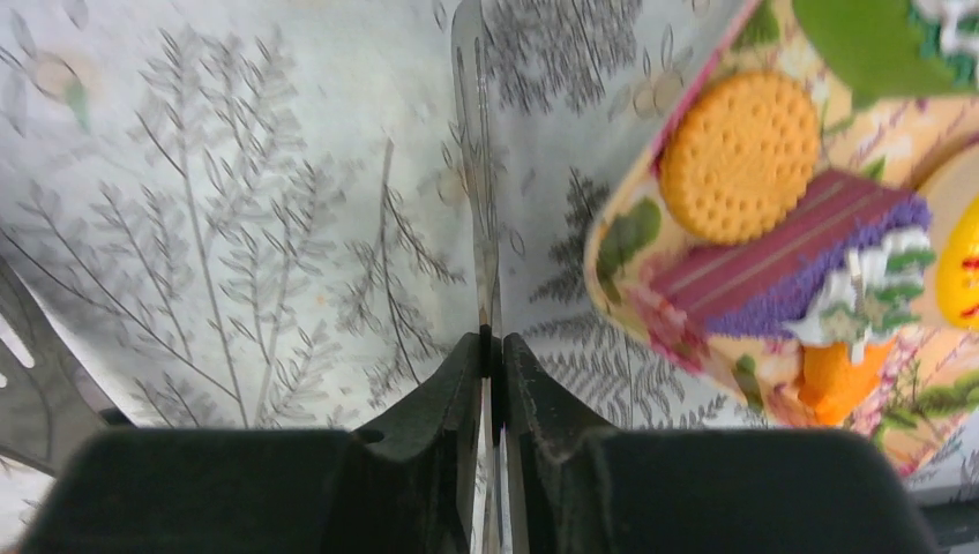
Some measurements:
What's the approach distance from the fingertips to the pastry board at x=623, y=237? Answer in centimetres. 2.5 cm
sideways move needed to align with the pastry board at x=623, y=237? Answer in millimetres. 40 mm right
